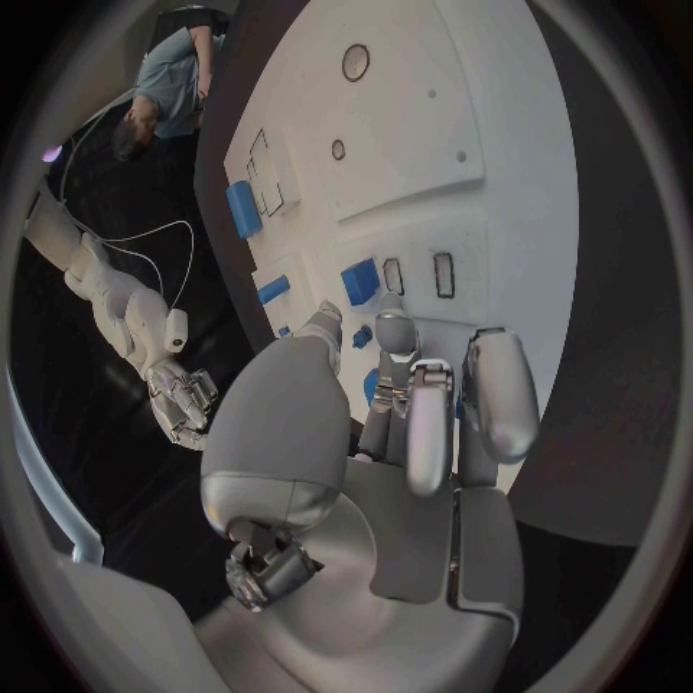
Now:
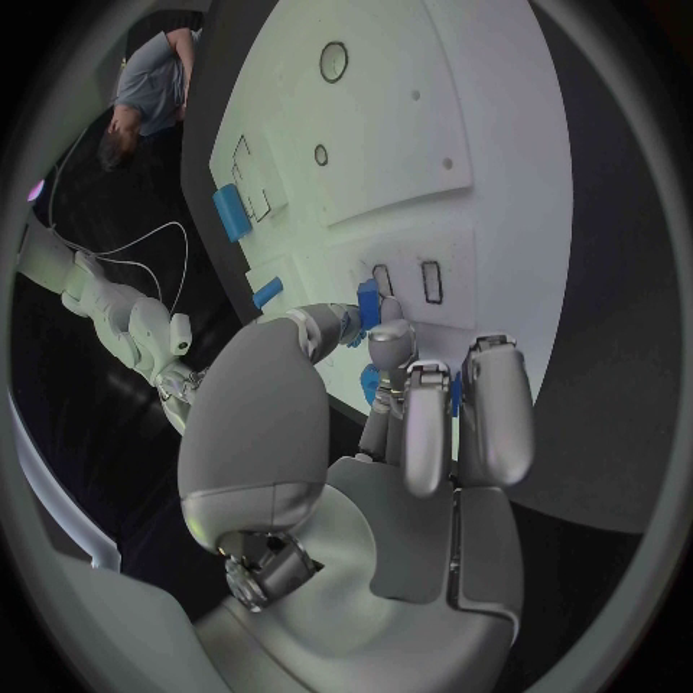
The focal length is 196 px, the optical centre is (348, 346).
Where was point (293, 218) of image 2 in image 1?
[305, 215]
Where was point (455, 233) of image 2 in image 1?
[468, 224]
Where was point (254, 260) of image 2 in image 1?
[262, 259]
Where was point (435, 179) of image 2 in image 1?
[449, 172]
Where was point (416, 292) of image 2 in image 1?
[427, 286]
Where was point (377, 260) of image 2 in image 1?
[389, 254]
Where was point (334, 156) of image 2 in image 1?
[350, 151]
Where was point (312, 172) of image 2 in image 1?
[328, 167]
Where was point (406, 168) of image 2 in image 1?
[421, 161]
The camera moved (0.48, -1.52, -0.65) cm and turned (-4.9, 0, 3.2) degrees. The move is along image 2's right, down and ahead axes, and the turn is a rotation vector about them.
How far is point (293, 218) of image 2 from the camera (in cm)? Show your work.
In image 1: (305, 215)
Lens distortion: too large to triangulate
Estimated depth ≈ 16.6 cm
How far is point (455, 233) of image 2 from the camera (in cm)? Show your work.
In image 1: (468, 224)
Lens distortion: too large to triangulate
Estimated depth ≈ 8.6 cm
